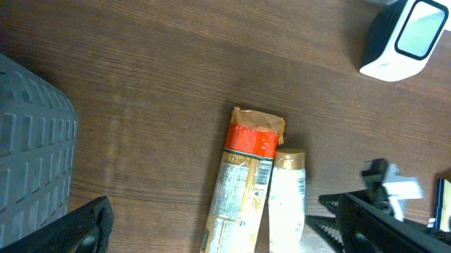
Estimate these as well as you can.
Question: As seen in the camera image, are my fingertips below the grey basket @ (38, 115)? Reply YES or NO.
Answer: YES.

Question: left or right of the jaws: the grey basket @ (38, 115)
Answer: Left.

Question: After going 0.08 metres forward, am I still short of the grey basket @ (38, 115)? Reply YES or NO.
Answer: YES

